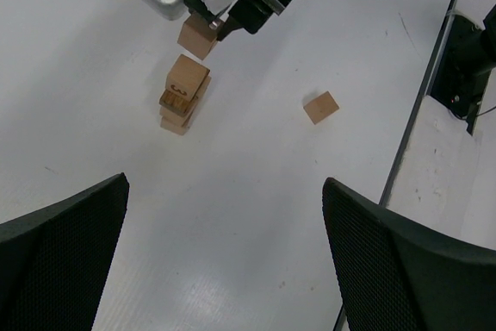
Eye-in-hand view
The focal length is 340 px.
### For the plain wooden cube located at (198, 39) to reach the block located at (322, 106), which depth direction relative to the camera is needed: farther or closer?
farther

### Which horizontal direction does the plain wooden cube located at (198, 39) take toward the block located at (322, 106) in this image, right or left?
right

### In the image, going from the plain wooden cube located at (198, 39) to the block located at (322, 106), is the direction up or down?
down

